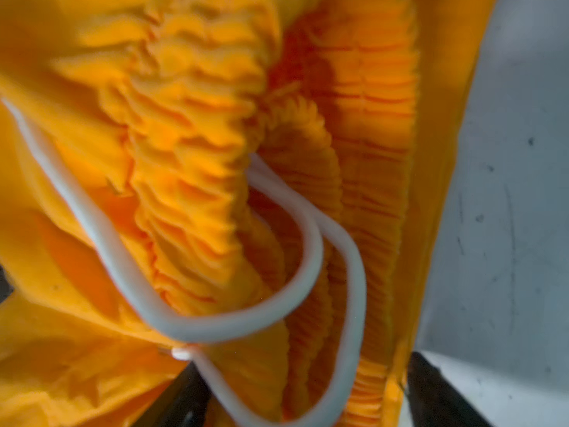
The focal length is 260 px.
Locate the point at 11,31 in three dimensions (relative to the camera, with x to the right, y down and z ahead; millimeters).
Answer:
(-70, -44, 74)

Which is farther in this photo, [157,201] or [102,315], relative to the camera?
[102,315]

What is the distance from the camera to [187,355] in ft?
0.288

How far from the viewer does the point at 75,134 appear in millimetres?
71

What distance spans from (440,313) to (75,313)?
0.461ft

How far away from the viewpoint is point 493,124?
0.087m

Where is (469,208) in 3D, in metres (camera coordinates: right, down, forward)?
(0.068, -0.002, 0.091)

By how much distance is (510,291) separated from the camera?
8.9 centimetres

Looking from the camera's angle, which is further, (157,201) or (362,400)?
(362,400)

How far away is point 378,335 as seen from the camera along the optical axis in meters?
0.096

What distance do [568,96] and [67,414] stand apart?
0.731 feet

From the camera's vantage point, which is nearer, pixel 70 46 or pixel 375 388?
pixel 70 46

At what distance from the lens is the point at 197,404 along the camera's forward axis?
0.085 metres

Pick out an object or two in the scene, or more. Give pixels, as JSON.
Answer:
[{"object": "gathered waistband", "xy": [199, 145]}]

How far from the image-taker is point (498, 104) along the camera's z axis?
86 mm

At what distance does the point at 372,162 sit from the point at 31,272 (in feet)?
0.424

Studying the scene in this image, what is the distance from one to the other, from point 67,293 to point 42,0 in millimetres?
86

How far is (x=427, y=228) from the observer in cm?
9.4
